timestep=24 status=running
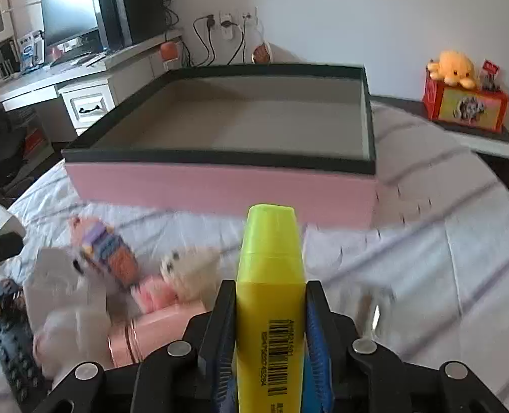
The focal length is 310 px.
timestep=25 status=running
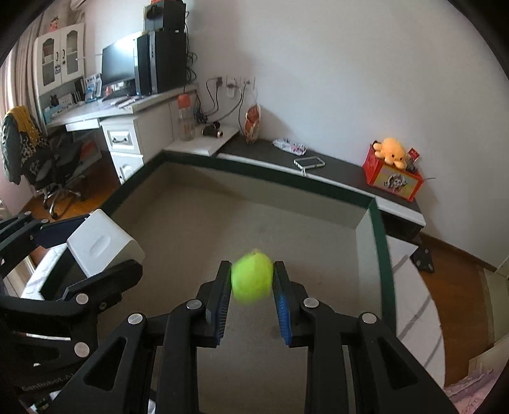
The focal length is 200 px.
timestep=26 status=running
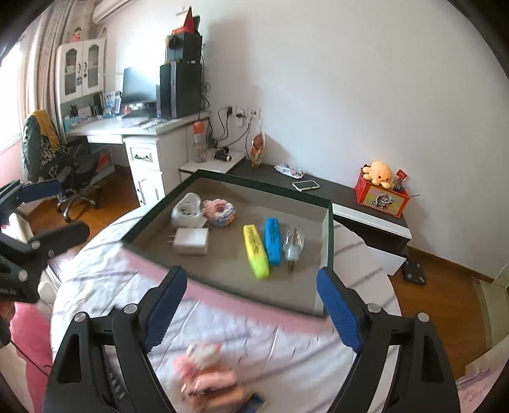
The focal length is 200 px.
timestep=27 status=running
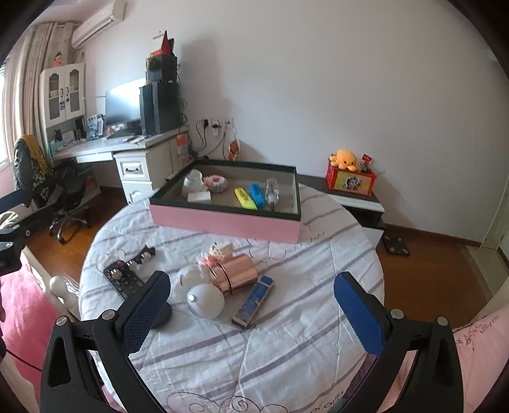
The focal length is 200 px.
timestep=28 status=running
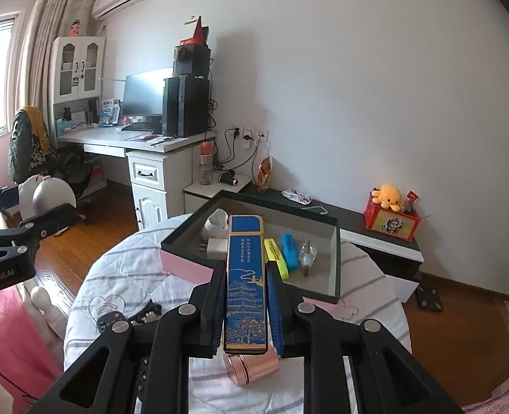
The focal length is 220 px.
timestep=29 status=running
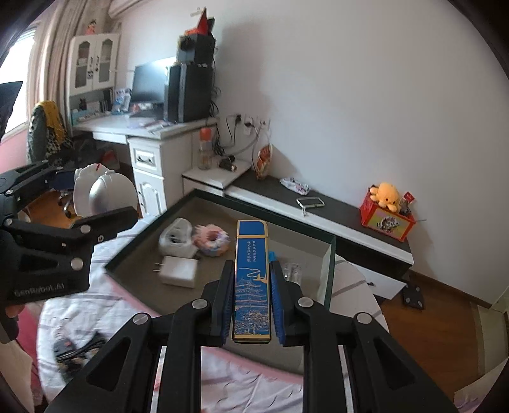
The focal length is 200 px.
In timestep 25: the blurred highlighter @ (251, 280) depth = 4.2 inches.
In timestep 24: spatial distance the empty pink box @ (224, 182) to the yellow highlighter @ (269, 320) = 5.3 inches.
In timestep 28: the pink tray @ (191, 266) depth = 12.2 inches.
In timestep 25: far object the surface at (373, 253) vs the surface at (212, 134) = The surface at (212, 134).
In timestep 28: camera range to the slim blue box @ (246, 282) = 3.9 inches.
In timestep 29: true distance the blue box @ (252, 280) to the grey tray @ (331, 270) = 7.8 inches.
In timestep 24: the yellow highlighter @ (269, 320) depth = 3.9 inches.
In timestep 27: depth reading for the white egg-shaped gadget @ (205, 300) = 7.8 inches.
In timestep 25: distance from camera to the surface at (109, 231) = 3.9 inches.
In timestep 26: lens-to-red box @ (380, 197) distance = 37.4 inches.
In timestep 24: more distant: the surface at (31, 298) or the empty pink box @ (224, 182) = The empty pink box @ (224, 182).
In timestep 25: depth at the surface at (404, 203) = 31.6 inches.
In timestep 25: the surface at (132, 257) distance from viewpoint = 3.9 inches.
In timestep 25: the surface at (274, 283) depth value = 4.3 inches.
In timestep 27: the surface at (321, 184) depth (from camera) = 50.3 inches.
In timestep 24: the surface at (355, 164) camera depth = 7.3 inches.
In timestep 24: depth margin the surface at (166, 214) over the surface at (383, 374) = 7.4 inches.
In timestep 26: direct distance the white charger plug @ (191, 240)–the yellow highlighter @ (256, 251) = 3.7 inches.
